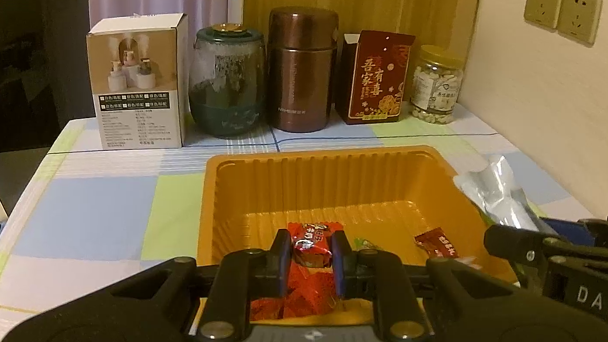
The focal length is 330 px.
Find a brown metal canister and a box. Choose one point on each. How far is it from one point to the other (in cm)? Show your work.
Brown metal canister: at (303, 34), depth ~ 46.1 cm
Box: at (138, 74), depth ~ 38.4 cm
Offset in the image plane ~ 23.2 cm
Depth offset = 46.1 - 38.4 = 7.7 cm
Distance = sqrt(offset in the image plane**2 + depth offset**2) = sqrt(23.2**2 + 7.7**2) = 24.4 cm
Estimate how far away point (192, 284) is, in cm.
8.7
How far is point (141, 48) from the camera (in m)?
0.37
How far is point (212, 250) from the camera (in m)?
0.23
